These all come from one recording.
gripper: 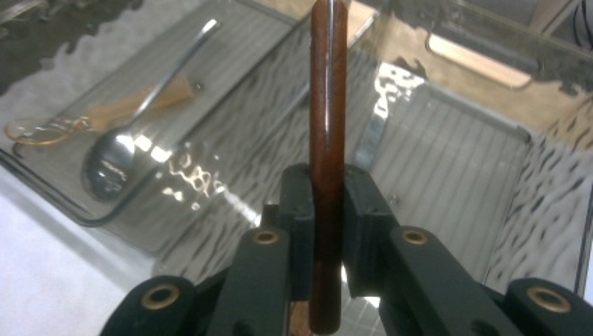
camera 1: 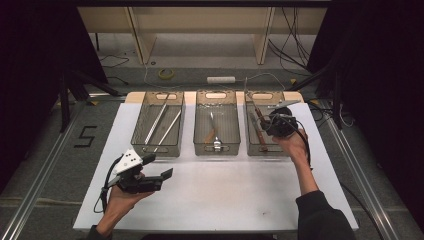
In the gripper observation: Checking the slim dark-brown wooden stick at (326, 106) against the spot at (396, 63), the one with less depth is the slim dark-brown wooden stick at (326, 106).
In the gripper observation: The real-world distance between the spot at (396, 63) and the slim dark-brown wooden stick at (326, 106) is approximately 24.1 cm.
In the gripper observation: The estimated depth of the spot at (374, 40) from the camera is 24.1 cm.
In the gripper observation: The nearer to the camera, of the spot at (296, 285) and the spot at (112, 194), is the spot at (296, 285).
